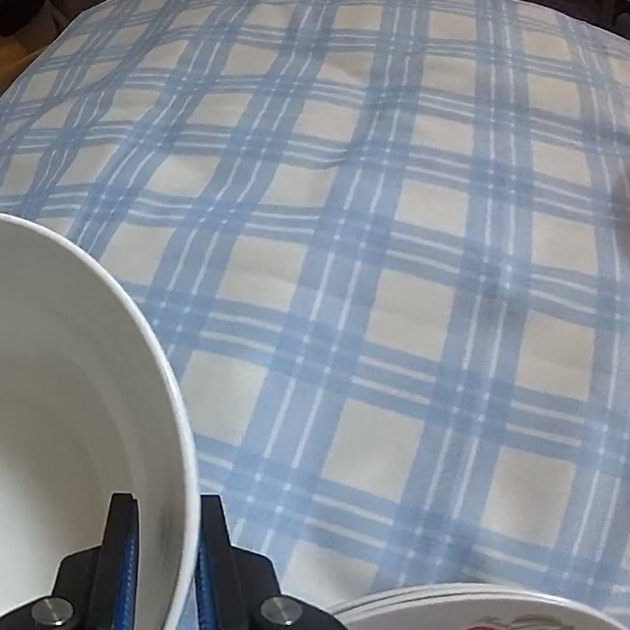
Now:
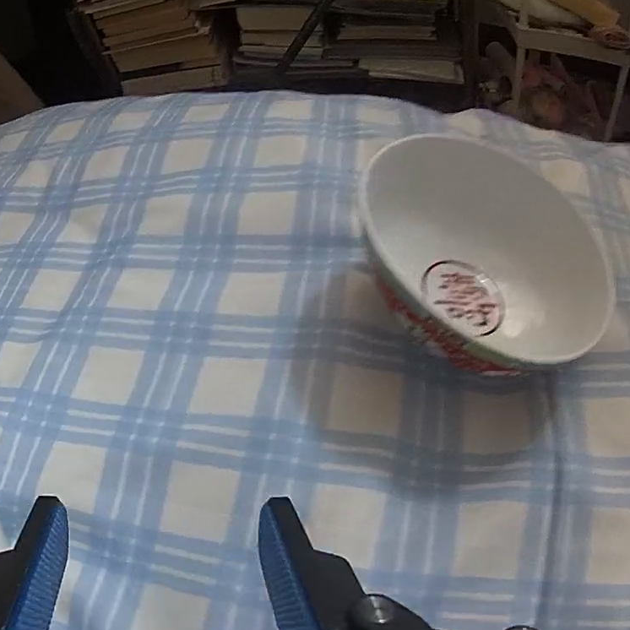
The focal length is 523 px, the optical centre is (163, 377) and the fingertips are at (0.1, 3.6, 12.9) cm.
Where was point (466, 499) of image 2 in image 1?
out of view
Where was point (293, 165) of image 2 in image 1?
[563, 61]
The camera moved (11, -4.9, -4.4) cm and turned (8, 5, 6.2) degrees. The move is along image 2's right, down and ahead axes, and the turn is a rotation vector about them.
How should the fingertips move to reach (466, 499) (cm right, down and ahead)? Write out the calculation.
In image 1: out of view, so can't triangulate
Estimated depth ≈ 16.6 cm
Right of the camera ≈ 11.2 cm
Down from the camera ≈ 4.5 cm
Offset = (right, down, depth) - fingertips = (11.2, 4.5, 16.6) - (0.1, 3.6, 12.9) = (11.1, 0.9, 3.7) cm
Between the fingers? no
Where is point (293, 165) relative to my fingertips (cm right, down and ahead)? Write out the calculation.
In image 1: (563, 61)
Lens distortion: too large to triangulate
Estimated depth ≈ 26.6 cm
Right of the camera ≈ 7.2 cm
Down from the camera ≈ -11.7 cm
Offset = (right, down, depth) - fingertips = (7.2, -11.7, 26.6) - (0.1, 3.6, 12.9) = (7.1, -15.3, 13.7) cm
Between the fingers? no
